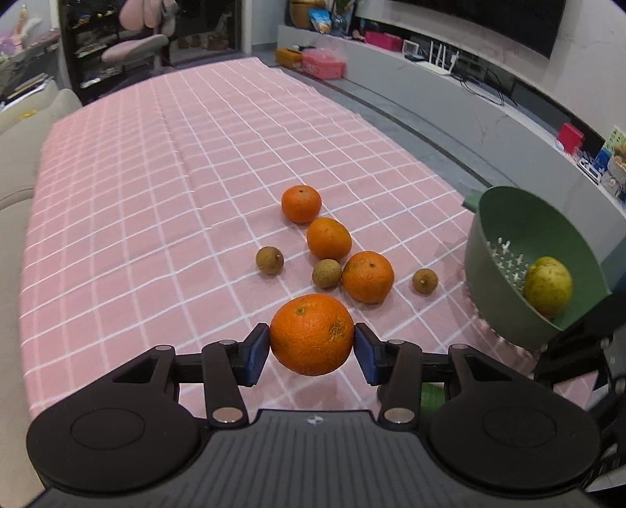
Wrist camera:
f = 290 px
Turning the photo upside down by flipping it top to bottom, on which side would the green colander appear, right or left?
right
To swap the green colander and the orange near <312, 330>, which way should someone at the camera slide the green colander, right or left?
left
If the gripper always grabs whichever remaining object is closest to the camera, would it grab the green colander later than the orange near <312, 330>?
yes
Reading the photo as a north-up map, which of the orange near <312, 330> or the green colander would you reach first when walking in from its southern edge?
the orange
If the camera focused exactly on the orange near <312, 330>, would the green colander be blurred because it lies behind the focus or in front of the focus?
behind the focus
